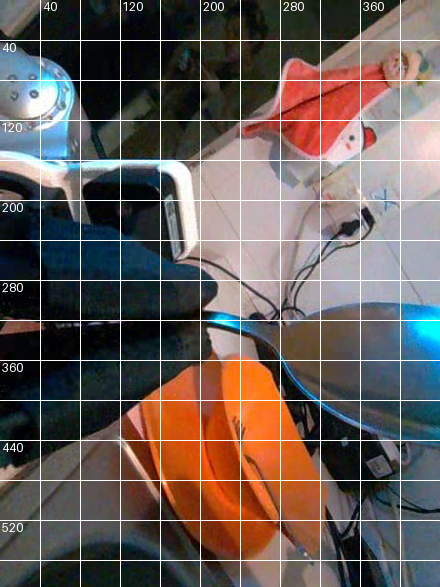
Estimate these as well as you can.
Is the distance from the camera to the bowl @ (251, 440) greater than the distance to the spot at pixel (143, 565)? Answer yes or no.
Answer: yes
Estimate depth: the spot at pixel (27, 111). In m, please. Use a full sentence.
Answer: From where the picture was taken, the spot at pixel (27, 111) is about 0.221 meters away.
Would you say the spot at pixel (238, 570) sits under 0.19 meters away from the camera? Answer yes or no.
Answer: no
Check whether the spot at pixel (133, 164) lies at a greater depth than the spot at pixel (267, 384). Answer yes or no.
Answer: no
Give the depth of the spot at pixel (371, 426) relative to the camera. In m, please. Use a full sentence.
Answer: The camera is separated from the spot at pixel (371, 426) by 0.092 meters.
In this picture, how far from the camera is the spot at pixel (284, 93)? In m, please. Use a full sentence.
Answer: The depth of the spot at pixel (284, 93) is 0.747 meters.
